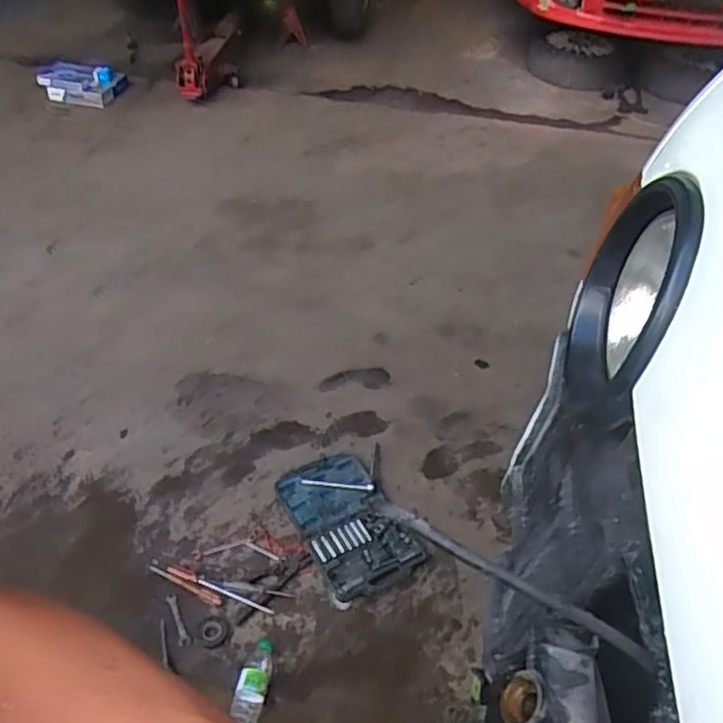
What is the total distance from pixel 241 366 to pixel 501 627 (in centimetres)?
125.4

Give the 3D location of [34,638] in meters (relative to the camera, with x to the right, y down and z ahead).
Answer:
(-0.166, 0.141, 0.330)

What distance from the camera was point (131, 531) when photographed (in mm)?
1497

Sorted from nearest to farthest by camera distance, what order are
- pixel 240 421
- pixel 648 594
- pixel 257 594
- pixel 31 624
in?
pixel 31 624, pixel 648 594, pixel 257 594, pixel 240 421

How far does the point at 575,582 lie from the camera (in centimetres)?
58.5

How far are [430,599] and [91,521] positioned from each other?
31.49 inches

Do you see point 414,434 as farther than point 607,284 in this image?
Yes

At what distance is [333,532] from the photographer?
1.503m

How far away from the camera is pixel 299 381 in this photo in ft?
6.161

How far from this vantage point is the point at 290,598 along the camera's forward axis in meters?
1.419

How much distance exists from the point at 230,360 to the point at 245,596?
709 mm

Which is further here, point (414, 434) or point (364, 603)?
point (414, 434)

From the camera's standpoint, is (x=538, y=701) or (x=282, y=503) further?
(x=282, y=503)

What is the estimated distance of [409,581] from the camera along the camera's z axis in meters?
1.483

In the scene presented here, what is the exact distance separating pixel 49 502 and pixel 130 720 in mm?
1341

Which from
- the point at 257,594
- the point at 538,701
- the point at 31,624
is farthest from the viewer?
the point at 257,594

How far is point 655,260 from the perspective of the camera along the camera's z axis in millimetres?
596

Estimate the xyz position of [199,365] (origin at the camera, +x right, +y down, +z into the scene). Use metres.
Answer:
(-0.472, 0.011, 1.874)

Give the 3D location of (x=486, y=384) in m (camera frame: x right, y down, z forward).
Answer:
(0.367, 0.069, 1.887)

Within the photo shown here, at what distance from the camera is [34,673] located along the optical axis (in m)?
0.324

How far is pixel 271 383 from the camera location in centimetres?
187.9

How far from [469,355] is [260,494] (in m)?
0.771

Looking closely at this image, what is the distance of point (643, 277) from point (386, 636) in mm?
1069
